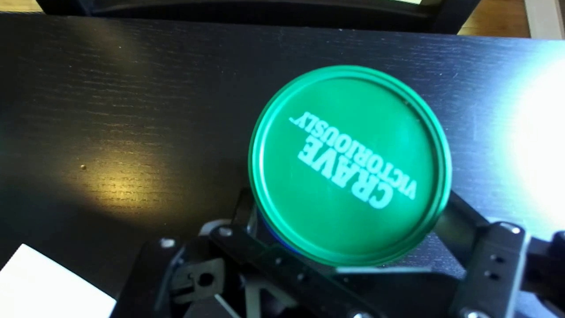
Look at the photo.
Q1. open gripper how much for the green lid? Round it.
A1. About 9 centimeters

